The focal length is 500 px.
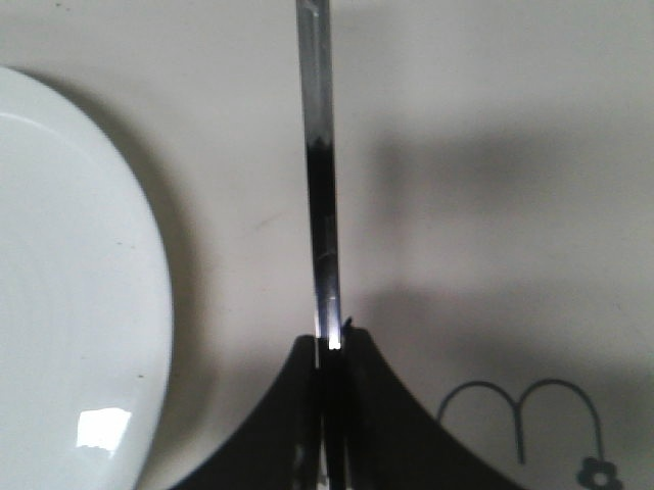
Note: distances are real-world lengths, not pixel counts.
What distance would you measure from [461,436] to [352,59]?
128 millimetres

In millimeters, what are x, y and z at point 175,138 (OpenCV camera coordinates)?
(-52, -33, 177)

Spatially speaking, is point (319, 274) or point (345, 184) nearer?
point (319, 274)

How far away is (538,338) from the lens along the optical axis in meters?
0.155

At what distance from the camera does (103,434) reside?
159mm

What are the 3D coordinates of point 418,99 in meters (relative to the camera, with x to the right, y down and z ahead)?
(0.032, -0.045, 0.171)

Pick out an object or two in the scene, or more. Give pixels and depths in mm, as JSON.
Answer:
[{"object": "slim shiny handle", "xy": [319, 184], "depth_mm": 99}]

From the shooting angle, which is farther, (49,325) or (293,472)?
(49,325)

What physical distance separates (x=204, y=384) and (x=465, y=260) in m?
0.092

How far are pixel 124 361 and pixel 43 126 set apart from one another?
0.287ft

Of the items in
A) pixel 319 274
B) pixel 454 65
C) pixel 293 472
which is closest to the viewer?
pixel 293 472

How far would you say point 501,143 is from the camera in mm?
166

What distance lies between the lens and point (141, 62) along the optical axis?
7.20 inches

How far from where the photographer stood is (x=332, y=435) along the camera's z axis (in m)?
0.105

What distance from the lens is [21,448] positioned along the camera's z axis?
16.2cm

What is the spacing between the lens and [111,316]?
0.539 feet

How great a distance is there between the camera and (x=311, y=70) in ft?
0.310

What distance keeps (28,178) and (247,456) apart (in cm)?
15.1
